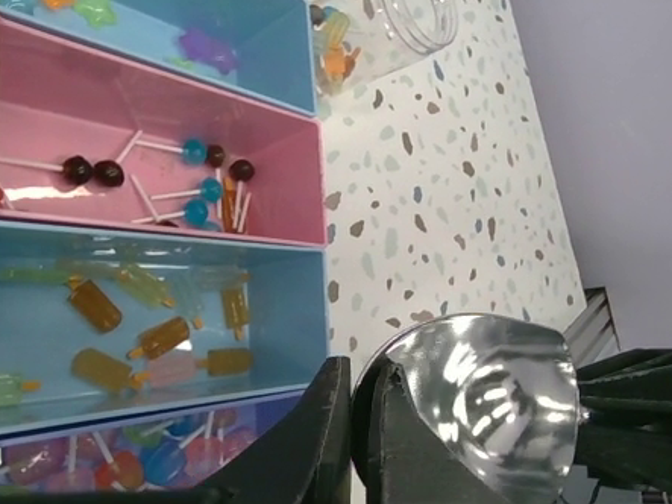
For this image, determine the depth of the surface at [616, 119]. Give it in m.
0.712 meters

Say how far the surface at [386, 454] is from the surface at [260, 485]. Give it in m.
0.020 meters

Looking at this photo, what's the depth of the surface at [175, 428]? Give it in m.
0.317 meters

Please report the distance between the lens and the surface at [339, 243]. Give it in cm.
44.2 centimeters

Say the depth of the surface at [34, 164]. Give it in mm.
294 millimeters

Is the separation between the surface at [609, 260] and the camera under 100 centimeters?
yes

